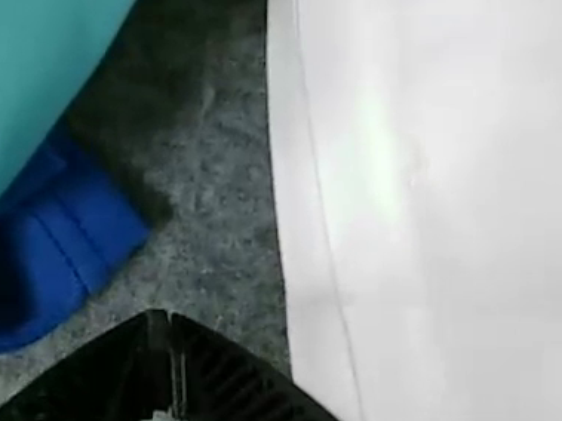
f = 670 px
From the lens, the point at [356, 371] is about 5 inches away.
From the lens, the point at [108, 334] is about 5 inches away.
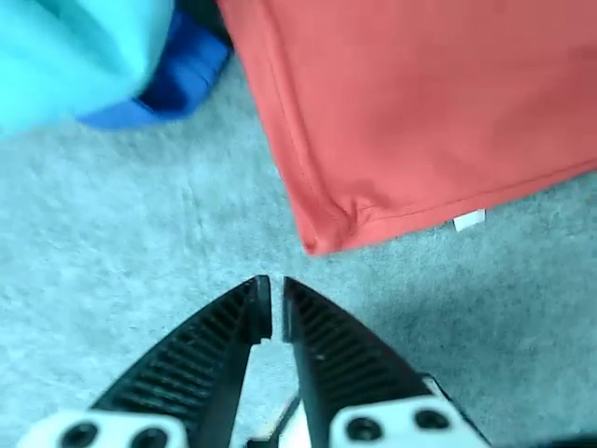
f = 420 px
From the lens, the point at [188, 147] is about 8 inches away.
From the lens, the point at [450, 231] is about 8 inches away.
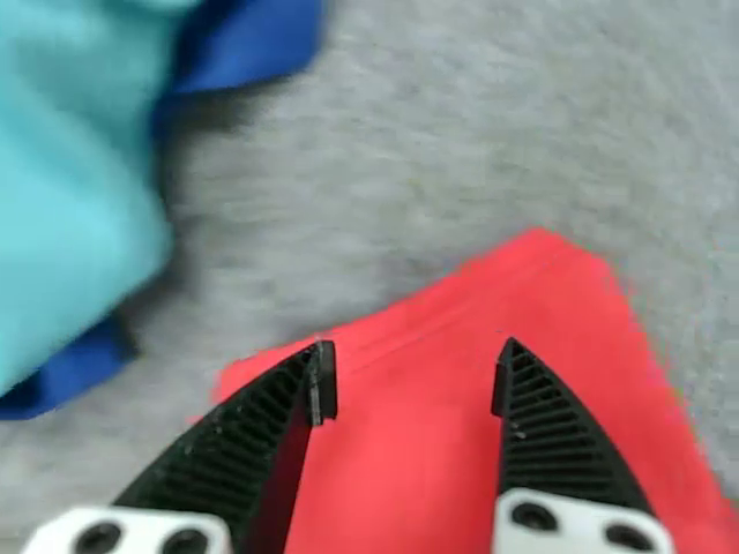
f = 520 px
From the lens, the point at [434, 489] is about 8 inches away.
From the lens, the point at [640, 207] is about 9 inches away.
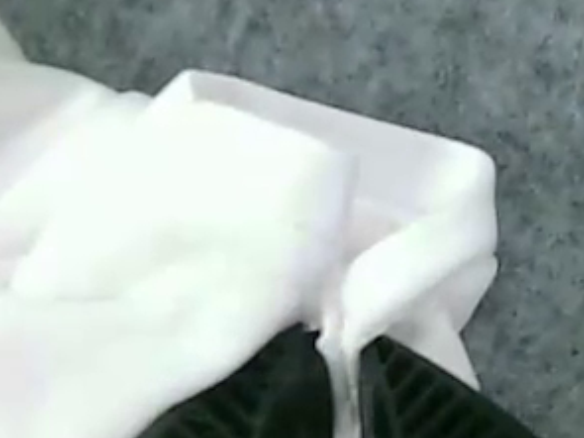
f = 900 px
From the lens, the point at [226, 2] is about 5 inches away.
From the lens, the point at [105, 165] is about 5 inches away.
